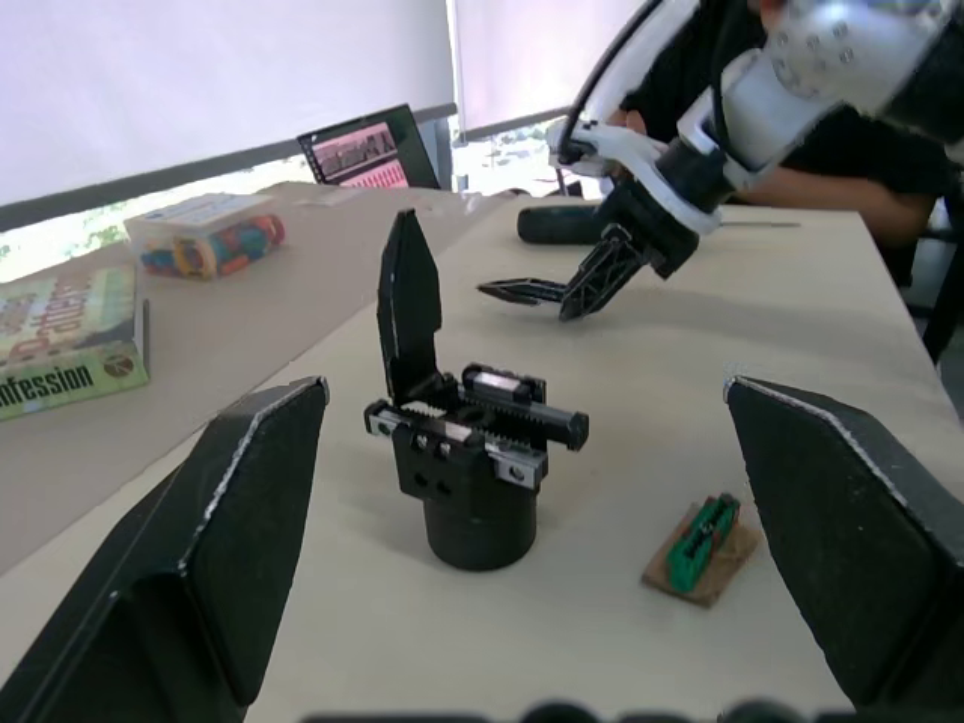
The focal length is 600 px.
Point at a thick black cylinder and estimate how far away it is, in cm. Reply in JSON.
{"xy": [487, 543], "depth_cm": 22.7}
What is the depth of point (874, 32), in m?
0.267
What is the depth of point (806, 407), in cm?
8.1
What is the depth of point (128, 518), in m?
0.064
